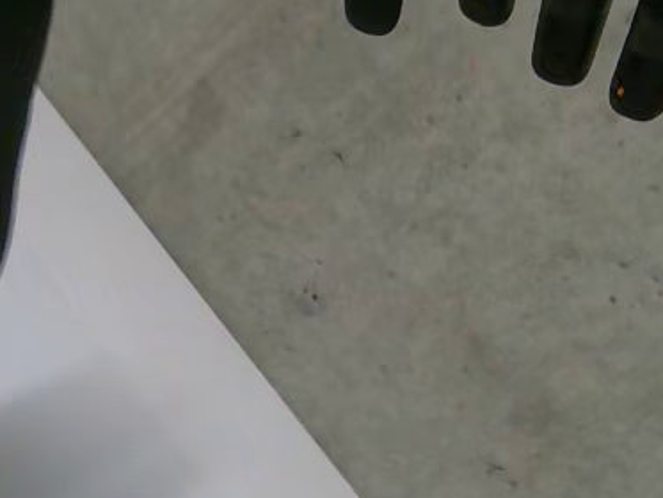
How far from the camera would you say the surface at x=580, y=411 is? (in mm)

Around 539 millimeters.

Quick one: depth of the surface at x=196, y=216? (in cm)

Somewhere near 60.4 centimeters.

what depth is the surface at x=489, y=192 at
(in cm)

It's 54.5 centimeters away.

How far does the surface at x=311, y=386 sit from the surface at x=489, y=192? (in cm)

I get 21.7 centimeters.

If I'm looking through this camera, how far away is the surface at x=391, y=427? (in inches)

It's about 22.7 inches away.

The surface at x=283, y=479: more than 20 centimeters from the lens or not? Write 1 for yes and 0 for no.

1

